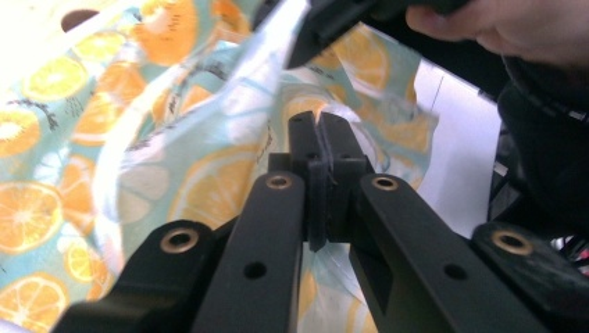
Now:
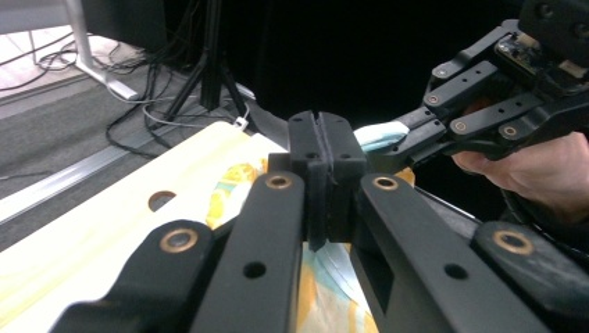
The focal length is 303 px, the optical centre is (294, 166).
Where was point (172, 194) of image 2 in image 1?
[98, 16]
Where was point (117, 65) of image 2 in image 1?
out of view
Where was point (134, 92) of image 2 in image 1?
out of view
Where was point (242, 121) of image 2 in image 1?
out of view
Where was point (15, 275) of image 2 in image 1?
out of view
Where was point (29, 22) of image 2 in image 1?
out of view
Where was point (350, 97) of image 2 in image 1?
out of view
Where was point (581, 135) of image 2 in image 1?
out of view
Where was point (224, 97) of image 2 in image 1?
out of view
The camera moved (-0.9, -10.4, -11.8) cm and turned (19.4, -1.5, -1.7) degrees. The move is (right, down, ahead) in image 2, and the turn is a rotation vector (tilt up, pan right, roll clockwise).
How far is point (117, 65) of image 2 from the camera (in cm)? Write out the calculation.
Same point in image 1: out of view, so can't triangulate
Estimated depth ≈ 172.3 cm
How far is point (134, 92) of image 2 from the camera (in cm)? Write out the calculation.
Same point in image 1: out of view, so can't triangulate
Estimated depth ≈ 157.4 cm
